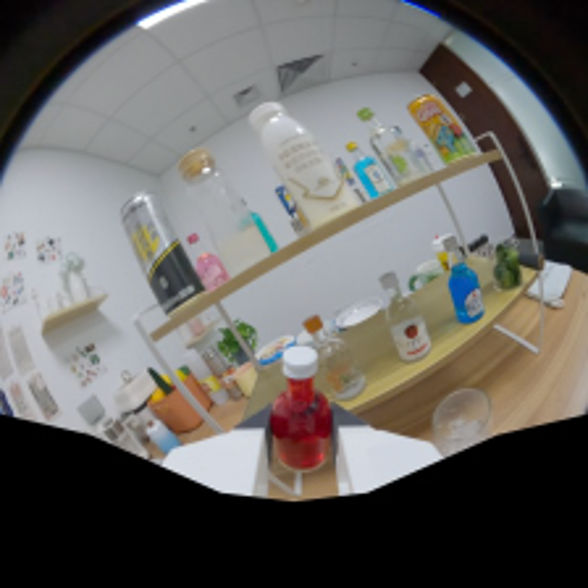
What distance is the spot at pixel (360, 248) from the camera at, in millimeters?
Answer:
1955 millimeters.
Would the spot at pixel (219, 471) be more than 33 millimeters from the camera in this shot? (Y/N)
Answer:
Y.
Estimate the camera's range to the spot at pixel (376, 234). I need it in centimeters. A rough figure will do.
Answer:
192 centimeters.
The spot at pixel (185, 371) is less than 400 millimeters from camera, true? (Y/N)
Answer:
N.
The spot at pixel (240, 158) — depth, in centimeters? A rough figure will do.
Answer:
185 centimeters.
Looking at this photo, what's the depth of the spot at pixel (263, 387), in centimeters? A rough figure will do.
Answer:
36 centimeters.
